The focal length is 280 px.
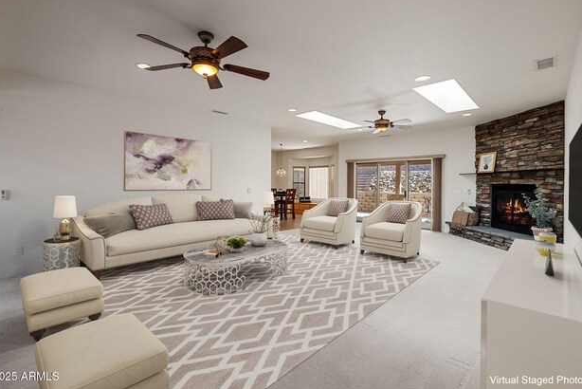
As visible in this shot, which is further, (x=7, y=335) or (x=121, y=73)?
(x=121, y=73)

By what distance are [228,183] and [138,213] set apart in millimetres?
2157

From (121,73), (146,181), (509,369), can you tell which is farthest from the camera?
(146,181)

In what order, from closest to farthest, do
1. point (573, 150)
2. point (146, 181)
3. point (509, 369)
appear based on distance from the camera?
point (509, 369) → point (573, 150) → point (146, 181)

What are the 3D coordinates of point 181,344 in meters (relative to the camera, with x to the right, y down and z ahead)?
(-0.81, 1.11, 2.09)

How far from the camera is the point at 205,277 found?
324 centimetres

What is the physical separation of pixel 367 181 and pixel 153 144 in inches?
246

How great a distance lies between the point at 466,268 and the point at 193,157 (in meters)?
4.94

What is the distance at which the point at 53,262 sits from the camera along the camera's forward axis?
3.23m

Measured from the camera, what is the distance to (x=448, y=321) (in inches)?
96.8

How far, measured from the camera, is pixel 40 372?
1.26 m

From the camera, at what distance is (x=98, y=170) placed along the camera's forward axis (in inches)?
170

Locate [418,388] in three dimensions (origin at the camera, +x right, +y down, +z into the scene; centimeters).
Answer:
(75, 114, 165)

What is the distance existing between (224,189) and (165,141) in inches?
58.8

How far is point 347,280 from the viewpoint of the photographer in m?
3.47

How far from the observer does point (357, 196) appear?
8963 millimetres

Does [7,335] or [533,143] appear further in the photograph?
[533,143]

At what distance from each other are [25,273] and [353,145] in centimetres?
789

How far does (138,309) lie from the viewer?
2.67 metres

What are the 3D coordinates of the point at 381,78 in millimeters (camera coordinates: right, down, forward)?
(1188, -1522, 3642)

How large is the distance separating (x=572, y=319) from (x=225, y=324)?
7.20 feet

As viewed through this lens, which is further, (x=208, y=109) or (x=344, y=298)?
(x=208, y=109)

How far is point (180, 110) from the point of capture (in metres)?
5.22
